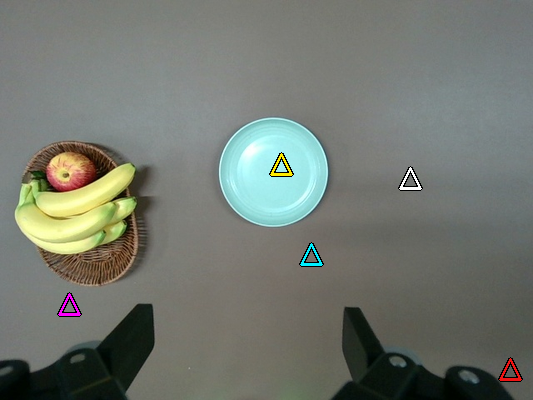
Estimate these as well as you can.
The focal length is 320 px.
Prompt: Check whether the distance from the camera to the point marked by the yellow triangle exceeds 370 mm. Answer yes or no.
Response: Yes

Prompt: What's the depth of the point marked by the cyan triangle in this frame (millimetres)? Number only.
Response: 640

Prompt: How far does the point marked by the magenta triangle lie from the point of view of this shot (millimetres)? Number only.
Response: 665

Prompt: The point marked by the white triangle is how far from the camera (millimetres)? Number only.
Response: 612

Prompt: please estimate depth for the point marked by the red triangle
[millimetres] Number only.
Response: 674

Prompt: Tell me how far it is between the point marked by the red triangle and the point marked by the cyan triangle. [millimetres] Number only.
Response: 493

